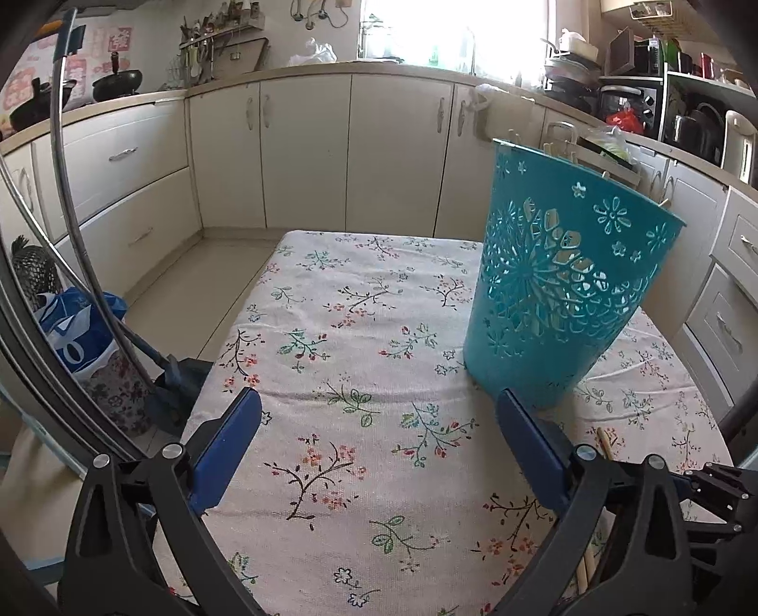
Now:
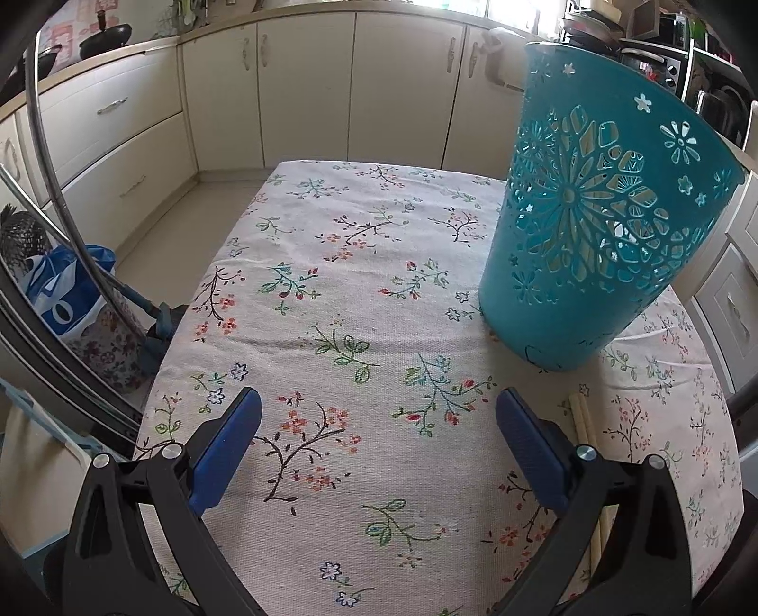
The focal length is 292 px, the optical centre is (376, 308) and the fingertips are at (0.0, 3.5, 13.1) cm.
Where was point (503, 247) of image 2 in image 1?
[479, 312]
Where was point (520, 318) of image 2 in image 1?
[496, 368]
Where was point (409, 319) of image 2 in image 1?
[404, 375]
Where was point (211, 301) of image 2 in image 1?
[236, 359]
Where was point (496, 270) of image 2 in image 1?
[475, 331]
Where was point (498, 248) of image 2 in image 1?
[475, 313]
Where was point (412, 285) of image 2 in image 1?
[406, 346]
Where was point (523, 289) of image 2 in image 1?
[495, 346]
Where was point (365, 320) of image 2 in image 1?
[368, 376]
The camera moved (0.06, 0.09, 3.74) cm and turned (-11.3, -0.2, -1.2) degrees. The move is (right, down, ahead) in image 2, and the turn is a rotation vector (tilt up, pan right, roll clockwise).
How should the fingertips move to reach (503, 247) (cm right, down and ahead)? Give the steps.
Match in image 1: (479, 312)
Lens distortion: too large to triangulate
Depth by eye ≈ 14.5 cm
Right of the camera ≈ 6.8 cm
Down from the camera ≈ -3.3 cm
From the fingertips = (right, down, depth) - fingertips = (6.8, -3.3, 14.5) - (0.0, 3.5, 13.1) = (6.8, -6.8, 1.4) cm
If I closed now, would that point be between the fingertips? no
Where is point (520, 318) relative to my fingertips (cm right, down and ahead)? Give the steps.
Match in image 1: (496, 368)
Lens distortion: too large to triangulate
Depth by eye ≈ 14.6 cm
Right of the camera ≈ 7.9 cm
Down from the camera ≈ 0.5 cm
From the fingertips = (right, down, depth) - fingertips = (7.9, 0.5, 14.6) - (0.0, 3.5, 13.1) = (7.9, -3.0, 1.5) cm
If I closed now, would that point be between the fingertips? no
